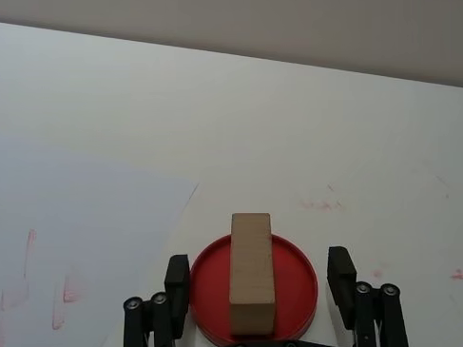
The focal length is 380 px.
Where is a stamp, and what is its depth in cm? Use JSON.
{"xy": [250, 267], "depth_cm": 16.3}
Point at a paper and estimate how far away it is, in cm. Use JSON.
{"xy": [42, 215], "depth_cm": 22.3}
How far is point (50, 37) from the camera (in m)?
0.402
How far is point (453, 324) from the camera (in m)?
0.178
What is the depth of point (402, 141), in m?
0.288
